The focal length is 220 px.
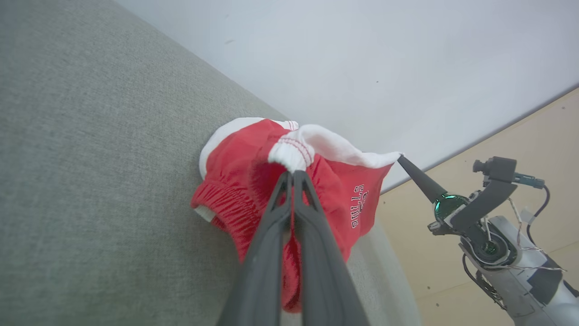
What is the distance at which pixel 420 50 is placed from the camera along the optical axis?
60.1cm

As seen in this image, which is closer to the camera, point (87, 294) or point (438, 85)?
point (87, 294)

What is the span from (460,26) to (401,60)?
168 mm

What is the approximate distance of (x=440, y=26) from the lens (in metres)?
0.558

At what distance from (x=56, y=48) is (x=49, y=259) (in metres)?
0.155

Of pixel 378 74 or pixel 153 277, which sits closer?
pixel 153 277

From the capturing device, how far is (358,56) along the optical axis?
56.2cm

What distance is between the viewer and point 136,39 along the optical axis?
0.794ft

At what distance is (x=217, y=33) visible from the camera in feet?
1.384

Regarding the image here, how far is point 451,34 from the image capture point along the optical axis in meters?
0.582

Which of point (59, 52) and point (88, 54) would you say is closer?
point (59, 52)

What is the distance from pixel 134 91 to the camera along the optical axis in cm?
18.9

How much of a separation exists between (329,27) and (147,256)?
0.540 metres

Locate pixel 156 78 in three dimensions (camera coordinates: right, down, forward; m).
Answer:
(-0.143, -0.102, 0.227)

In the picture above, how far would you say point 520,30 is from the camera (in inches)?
21.82

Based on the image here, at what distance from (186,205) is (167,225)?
23mm

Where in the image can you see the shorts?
(244,180)

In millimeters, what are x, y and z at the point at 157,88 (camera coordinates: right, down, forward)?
(-135, -86, 217)
